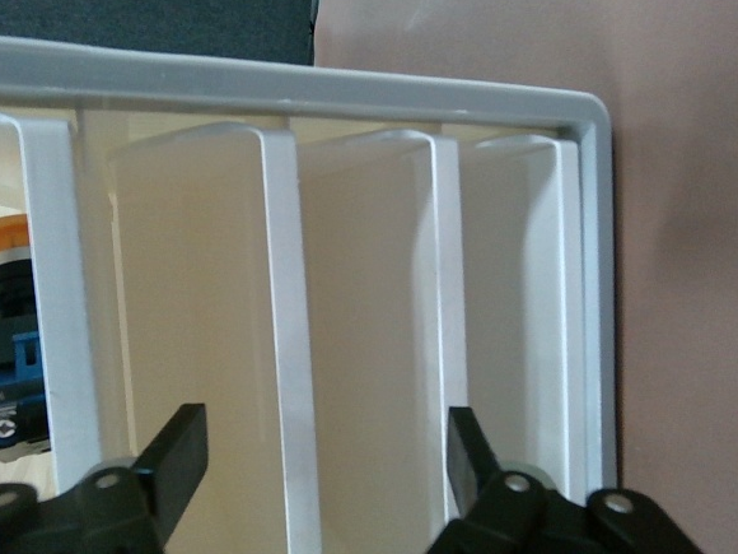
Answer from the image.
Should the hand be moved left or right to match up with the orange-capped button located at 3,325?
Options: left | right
left
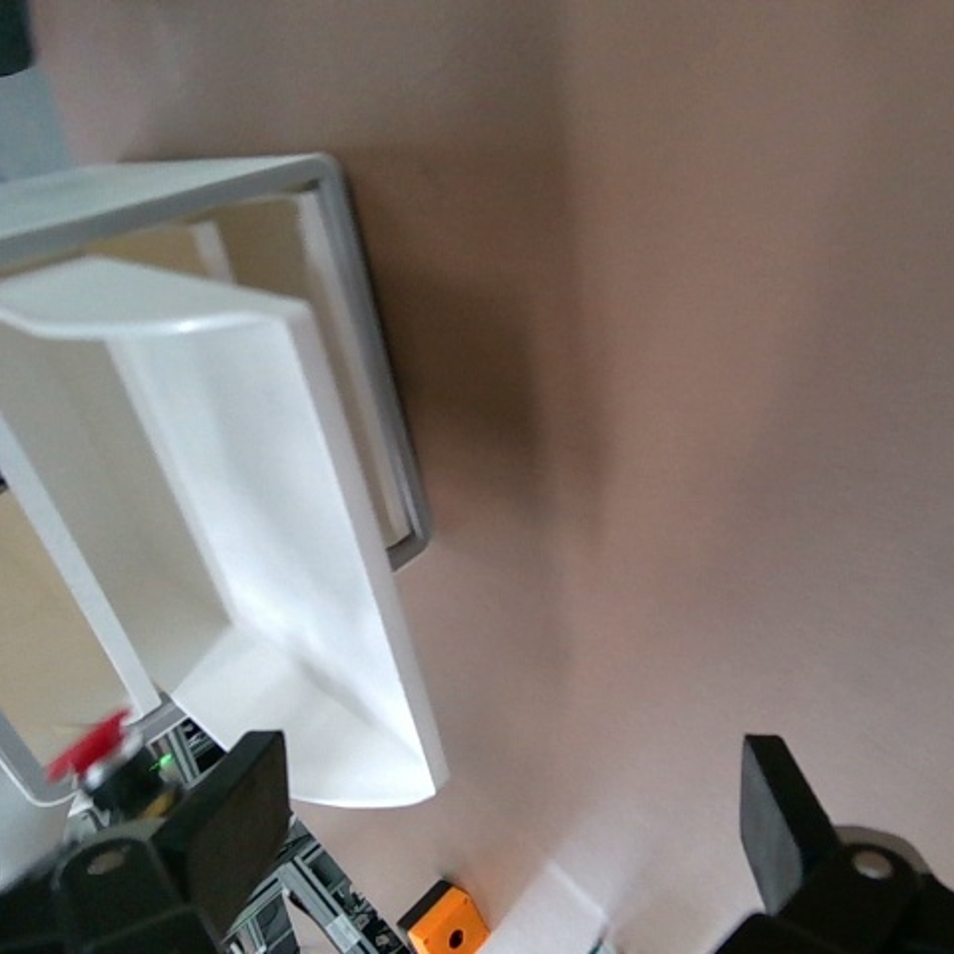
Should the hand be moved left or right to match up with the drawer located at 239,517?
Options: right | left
left
